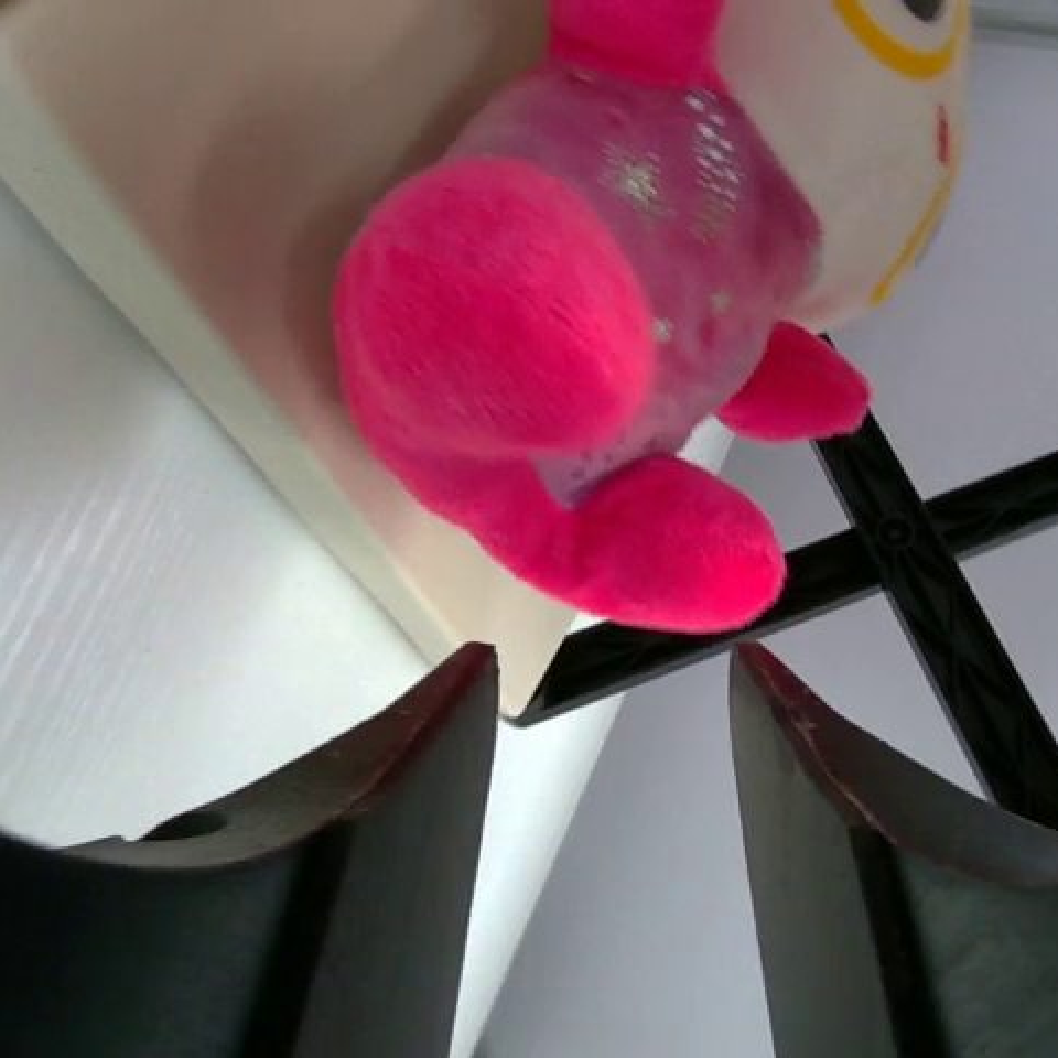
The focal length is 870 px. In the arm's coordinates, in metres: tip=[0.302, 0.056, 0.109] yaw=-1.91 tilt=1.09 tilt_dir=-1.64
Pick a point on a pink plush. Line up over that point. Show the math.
Pink plush: pixel (571, 292)
Spot straight below the gripper: (219, 501)
Gap right in the image: about -0.011 m, ignoring height (the point only appears right of the landing spot because of the viewpoint)
Gap up in the image: about 0.068 m
Image right, in the arm's axes = (cos(yaw), sin(yaw)) = (cos(-1.91), sin(-1.91)) = (-0.333, -0.943)
Image up, in the arm's axes = (-sin(yaw), cos(yaw)) = (0.943, -0.333)
Move = gap right * image right + gap up * image up = -0.011 * (-0.333, -0.943) + 0.068 * (0.943, -0.333) = (0.068, -0.012) m
New position = tip + move = (0.302, 0.056) + (0.068, -0.012) = (0.370, 0.044) m
Length of the move = sqrt(0.068^2 + (-0.012)^2) = 0.069 m
Already lined up (within 0.02 m)? 0.069 >= 0.02, so no
